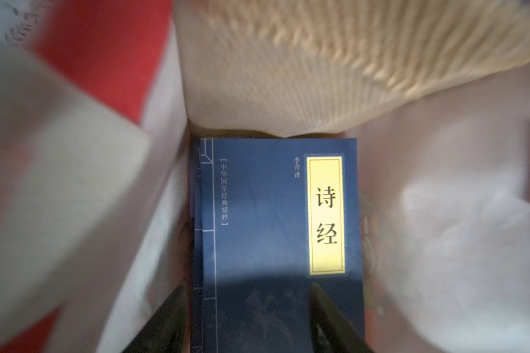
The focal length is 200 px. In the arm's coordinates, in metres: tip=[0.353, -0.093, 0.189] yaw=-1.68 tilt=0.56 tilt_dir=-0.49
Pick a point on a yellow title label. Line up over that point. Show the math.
Yellow title label: at (326, 216)
Going straight down, the gripper lands at: (228, 257)
Gap right in the picture: about 0.071 m
Gap up in the picture: about 0.027 m
Picture right, in the arm's axes = (cos(yaw), sin(yaw)) = (cos(-1.68), sin(-1.68)) = (-0.109, -0.994)
Picture up, in the arm's axes = (-sin(yaw), cos(yaw)) = (0.994, -0.109)
Move = gap right * picture right + gap up * picture up = 0.071 * (-0.109, -0.994) + 0.027 * (0.994, -0.109) = (0.019, -0.074) m
Goal = tip + move = (0.353, -0.093) + (0.019, -0.074) = (0.372, -0.167) m
Length of the move = sqrt(0.019^2 + (-0.074)^2) = 0.076 m
Lined up to begin with (within 0.02 m)? 0.076 >= 0.02, so no
